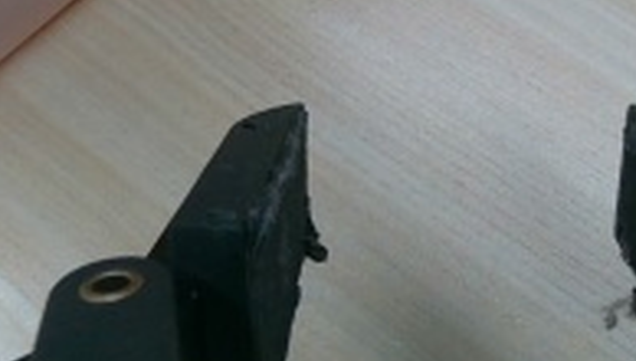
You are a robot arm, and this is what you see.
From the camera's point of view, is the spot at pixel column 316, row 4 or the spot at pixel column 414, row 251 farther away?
spot at pixel column 316, row 4
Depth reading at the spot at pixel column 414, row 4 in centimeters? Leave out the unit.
16.2
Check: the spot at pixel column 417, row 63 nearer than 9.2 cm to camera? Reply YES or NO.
NO
